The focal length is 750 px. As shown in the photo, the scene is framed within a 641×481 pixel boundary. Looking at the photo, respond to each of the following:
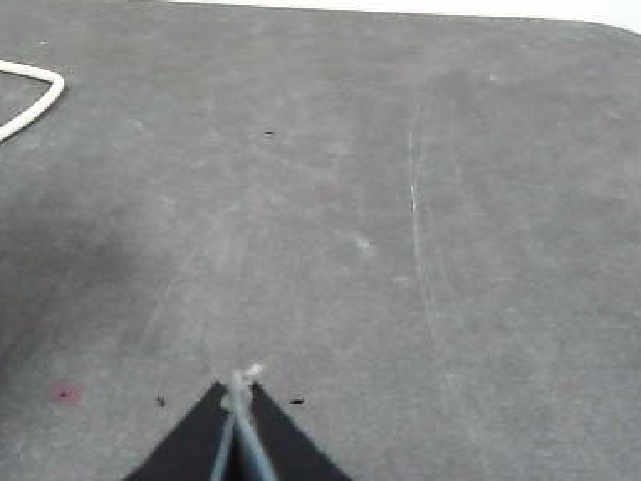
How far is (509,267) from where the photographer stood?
1.282 feet

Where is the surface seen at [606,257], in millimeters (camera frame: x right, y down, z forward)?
(147, 9, 409)

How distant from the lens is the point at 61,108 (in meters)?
0.488

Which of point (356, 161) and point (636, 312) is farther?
point (356, 161)

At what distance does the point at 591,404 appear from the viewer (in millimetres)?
314

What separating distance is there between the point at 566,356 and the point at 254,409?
0.252 metres

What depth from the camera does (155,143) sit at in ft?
1.515

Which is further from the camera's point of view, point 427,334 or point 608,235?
point 608,235

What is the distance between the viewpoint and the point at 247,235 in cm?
38.6

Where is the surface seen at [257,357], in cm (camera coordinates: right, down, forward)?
(-2.6, 4.9, 31.2)

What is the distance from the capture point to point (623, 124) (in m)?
0.563

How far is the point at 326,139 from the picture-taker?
0.491 meters

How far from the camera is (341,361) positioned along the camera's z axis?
0.316 m

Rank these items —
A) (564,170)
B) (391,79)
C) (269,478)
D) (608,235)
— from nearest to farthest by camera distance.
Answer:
(269,478)
(608,235)
(564,170)
(391,79)

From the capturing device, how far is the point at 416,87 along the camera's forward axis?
584 millimetres

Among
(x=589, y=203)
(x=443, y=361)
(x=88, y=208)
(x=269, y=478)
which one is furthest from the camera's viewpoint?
(x=589, y=203)

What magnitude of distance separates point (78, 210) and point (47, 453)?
0.532ft

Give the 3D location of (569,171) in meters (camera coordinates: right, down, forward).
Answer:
(0.154, -0.043, 0.490)

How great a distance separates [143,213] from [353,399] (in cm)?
16.2

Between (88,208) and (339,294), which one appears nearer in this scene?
(339,294)

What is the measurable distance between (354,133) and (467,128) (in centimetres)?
8.1

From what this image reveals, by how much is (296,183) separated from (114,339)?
0.166 meters

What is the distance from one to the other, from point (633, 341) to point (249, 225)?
0.188 metres
